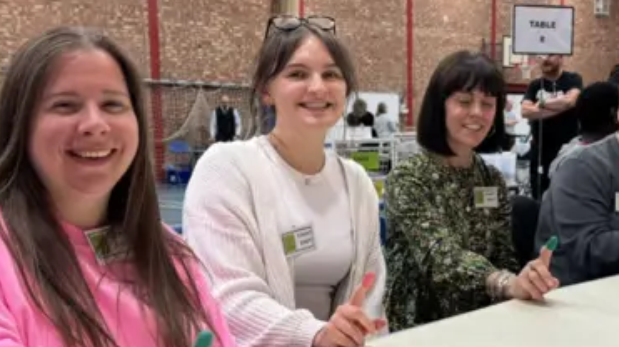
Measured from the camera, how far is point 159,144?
10.1 meters

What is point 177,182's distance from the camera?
33.3 ft

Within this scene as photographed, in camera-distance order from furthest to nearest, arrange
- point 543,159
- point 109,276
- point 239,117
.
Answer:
point 239,117 > point 543,159 > point 109,276

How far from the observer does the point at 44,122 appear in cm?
118

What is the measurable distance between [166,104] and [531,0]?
7.59 metres

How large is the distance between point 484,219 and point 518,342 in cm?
98

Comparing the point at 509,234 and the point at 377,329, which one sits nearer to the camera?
the point at 377,329

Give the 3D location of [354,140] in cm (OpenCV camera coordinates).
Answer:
(50, -35, 803)

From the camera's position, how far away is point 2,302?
1027 mm

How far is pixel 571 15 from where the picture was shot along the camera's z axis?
4.97 m

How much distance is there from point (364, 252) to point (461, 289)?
361 mm

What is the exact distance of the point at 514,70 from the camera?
44.3 feet

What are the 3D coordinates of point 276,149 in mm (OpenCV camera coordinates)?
(-85, -62, 1904)

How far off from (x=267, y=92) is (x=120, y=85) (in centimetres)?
75

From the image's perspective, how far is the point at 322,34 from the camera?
6.27 ft

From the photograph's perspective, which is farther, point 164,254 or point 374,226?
point 374,226

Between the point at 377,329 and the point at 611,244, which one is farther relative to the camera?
the point at 611,244

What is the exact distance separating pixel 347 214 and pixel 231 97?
901 cm

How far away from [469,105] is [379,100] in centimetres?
971

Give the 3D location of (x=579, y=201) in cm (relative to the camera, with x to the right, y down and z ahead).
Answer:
(84, 9, 225)

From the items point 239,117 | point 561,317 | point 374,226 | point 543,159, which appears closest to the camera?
point 561,317

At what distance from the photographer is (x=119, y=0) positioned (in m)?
9.50

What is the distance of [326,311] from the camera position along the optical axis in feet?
6.15
